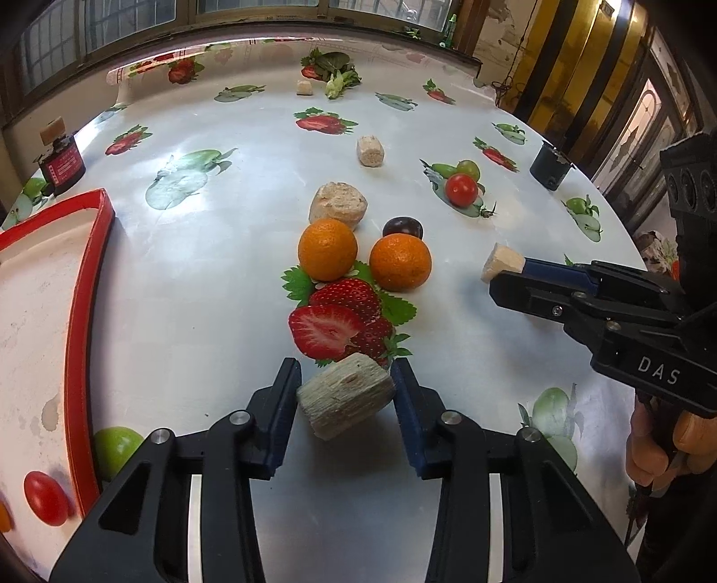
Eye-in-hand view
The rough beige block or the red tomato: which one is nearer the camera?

rough beige block

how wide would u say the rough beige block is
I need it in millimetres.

36

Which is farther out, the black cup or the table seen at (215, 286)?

black cup

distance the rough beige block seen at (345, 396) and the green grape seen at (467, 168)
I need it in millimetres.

260

